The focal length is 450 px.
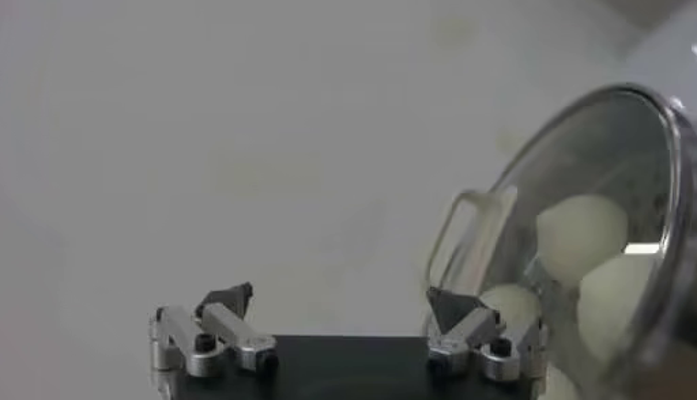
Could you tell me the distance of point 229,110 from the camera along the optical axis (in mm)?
673

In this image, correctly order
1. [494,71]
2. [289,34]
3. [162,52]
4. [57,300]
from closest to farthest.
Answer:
1. [57,300]
2. [162,52]
3. [289,34]
4. [494,71]

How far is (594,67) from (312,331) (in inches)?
27.25

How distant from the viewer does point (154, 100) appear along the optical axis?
0.646 m

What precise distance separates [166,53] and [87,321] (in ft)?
1.310

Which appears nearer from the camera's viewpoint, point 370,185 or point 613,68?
point 370,185

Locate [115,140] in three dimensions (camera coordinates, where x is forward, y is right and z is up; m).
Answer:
(0.622, -0.336, 0.085)

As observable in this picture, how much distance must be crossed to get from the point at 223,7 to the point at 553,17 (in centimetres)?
59.4

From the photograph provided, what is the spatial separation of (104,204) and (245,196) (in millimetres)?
195

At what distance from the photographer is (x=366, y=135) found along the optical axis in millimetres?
718

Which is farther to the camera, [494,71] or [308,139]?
[494,71]

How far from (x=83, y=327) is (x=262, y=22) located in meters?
0.517

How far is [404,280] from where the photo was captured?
2.268 ft

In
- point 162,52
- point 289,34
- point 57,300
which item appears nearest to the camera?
point 57,300

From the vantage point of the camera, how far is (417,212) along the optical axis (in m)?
0.714

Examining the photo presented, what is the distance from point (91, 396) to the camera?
55.8cm

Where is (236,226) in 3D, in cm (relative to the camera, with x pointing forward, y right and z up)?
(64.4, -16.4, -3.8)

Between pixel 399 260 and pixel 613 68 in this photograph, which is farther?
pixel 613 68

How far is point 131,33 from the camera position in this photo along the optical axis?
65.3 cm

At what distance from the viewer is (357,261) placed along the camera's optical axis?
67.8 centimetres

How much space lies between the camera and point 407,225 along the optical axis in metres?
0.708

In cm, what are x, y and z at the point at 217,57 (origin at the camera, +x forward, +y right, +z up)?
(68.2, -20.6, 22.2)

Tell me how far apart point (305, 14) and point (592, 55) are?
53.3 cm
